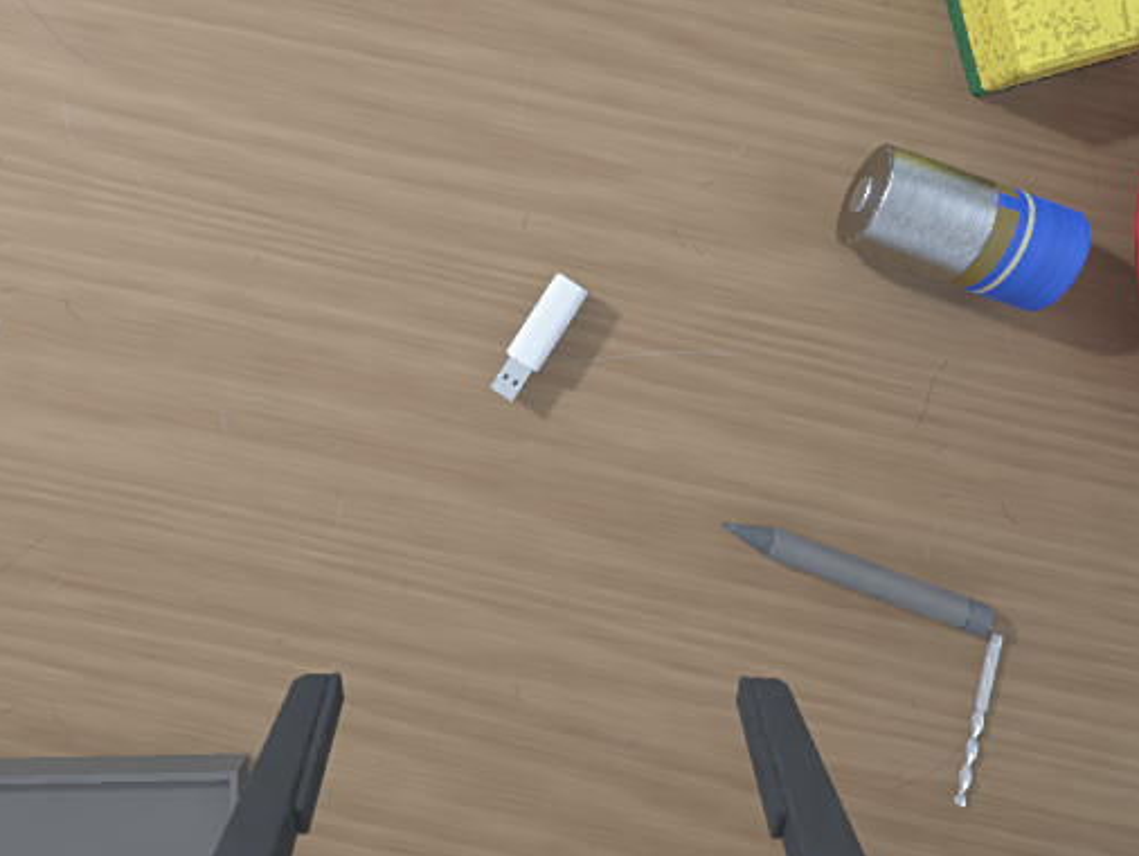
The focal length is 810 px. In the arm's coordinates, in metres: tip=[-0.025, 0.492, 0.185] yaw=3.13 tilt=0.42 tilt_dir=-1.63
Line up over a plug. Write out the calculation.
Plug: at (539, 334)
Spot straight below the gripper: (532, 513)
Error right in the picture ≈ 0.002 m
Error up in the picture ≈ 0.059 m
Picture right, in the arm's axes = (cos(yaw), sin(yaw)) = (cos(3.13), sin(3.13)) = (-1.000, 0.012)
Picture up, in the arm's axes = (-sin(yaw), cos(yaw)) = (-0.012, -1.000)
Move = error right × picture right + error up × picture up = 0.002 × (-1.000, 0.012) + 0.059 × (-0.012, -1.000) = (-0.003, -0.059) m
Target = tip + move = (-0.025, 0.492) + (-0.003, -0.059) = (-0.028, 0.433) m
Length of the move = √((-0.003)² + (-0.059)²) = 0.059 m
Already lined up (within 0.02 m)? 0.059 ≥ 0.02, so no
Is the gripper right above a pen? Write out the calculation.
Pen: at (867, 577)
Spot straight below the gripper: (532, 513)
Error right in the picture ≈ 0.106 m
Error up in the picture ≈ -0.017 m
Picture right, in the arm's axes = (cos(yaw), sin(yaw)) = (cos(3.13), sin(3.13)) = (-1.000, 0.012)
Picture up, in the arm's axes = (-sin(yaw), cos(yaw)) = (-0.012, -1.000)
Move = error right × picture right + error up × picture up = 0.106 × (-1.000, 0.012) + (-0.017) × (-0.012, -1.000) = (-0.106, 0.018) m
Target = tip + move = (-0.025, 0.492) + (-0.106, 0.018) = (-0.131, 0.510) m
Length of the move = √((-0.106)² + 0.018²) = 0.108 m
Lined up (within 0.02 m)? 0.108 ≥ 0.02, so no
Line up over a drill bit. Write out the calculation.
Drill bit: at (978, 715)
Spot straight below the gripper: (532, 513)
Error right in the picture ≈ 0.146 m
Error up in the picture ≈ -0.064 m
Picture right, in the arm's axes = (cos(yaw), sin(yaw)) = (cos(3.13), sin(3.13)) = (-1.000, 0.012)
Picture up, in the arm's axes = (-sin(yaw), cos(yaw)) = (-0.012, -1.000)
Move = error right × picture right + error up × picture up = 0.146 × (-1.000, 0.012) + (-0.064) × (-0.012, -1.000) = (-0.145, 0.066) m
Target = tip + move = (-0.025, 0.492) + (-0.145, 0.066) = (-0.170, 0.558) m
Length of the move = √((-0.145)² + 0.066²) = 0.159 m
Already lined up (within 0.02 m)? 0.159 ≥ 0.02, so no
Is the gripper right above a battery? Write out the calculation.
Battery: at (962, 228)
Spot straight below the gripper: (532, 513)
Error right in the picture ≈ 0.123 m
Error up in the picture ≈ 0.090 m
Picture right, in the arm's axes = (cos(yaw), sin(yaw)) = (cos(3.13), sin(3.13)) = (-1.000, 0.012)
Picture up, in the arm's axes = (-sin(yaw), cos(yaw)) = (-0.012, -1.000)
Move = error right × picture right + error up × picture up = 0.123 × (-1.000, 0.012) + 0.090 × (-0.012, -1.000) = (-0.124, -0.089) m
Target = tip + move = (-0.025, 0.492) + (-0.124, -0.089) = (-0.149, 0.403) m
Length of the move = √((-0.124)² + (-0.089)²) = 0.153 m
Lined up (within 0.02 m)? 0.153 ≥ 0.02, so no
